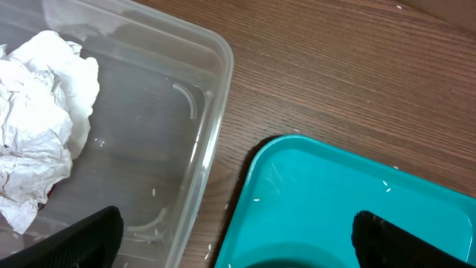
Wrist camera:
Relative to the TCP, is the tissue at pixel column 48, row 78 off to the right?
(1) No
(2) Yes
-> (1)
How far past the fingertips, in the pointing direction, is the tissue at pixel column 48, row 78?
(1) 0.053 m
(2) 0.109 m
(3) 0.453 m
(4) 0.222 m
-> (2)
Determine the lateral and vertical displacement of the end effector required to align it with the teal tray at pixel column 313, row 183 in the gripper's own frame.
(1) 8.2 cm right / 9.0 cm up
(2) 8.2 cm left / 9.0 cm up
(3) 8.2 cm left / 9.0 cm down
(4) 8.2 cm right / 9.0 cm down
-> (4)
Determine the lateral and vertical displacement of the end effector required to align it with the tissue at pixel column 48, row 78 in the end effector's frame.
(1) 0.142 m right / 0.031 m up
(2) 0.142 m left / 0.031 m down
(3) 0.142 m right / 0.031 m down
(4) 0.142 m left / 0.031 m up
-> (4)
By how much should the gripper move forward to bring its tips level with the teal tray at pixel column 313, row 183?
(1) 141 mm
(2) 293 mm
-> (1)
